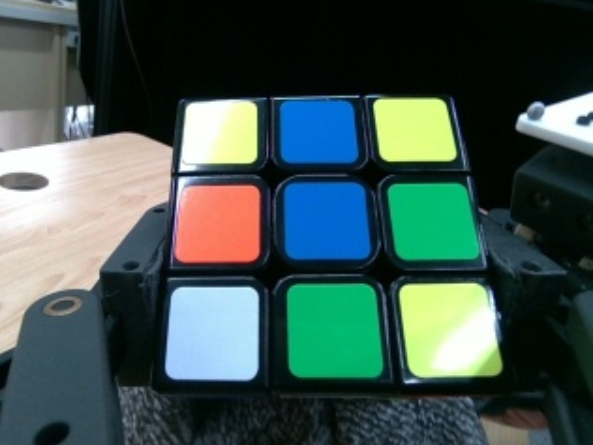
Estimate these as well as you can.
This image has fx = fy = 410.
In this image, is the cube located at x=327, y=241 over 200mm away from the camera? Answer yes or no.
no
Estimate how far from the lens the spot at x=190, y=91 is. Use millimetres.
1354
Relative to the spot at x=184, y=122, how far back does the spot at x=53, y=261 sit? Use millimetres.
223
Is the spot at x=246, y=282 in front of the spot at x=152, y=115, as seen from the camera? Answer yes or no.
yes
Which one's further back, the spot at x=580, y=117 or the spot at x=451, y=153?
spot at x=580, y=117
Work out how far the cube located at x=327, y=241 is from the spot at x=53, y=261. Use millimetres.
312
